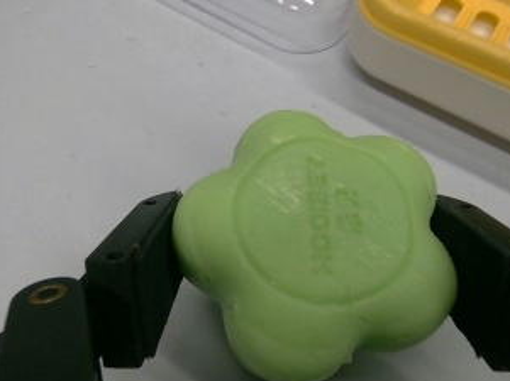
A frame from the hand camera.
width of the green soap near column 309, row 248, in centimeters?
5.7 centimeters

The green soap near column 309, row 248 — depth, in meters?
0.070 meters

